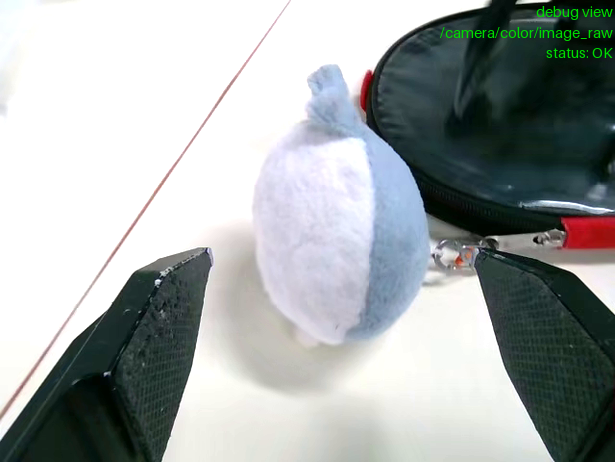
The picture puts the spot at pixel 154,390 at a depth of 2.6 in.
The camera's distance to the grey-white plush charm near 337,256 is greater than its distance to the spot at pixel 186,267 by 1.3 in.
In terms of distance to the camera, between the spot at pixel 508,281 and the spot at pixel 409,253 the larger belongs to the spot at pixel 409,253.
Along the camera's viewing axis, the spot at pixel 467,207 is 7.0 in out.
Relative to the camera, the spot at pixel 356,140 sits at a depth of 4.8 in.
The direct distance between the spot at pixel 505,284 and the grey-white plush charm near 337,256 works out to 1.9 in.
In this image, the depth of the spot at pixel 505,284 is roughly 3.4 in.
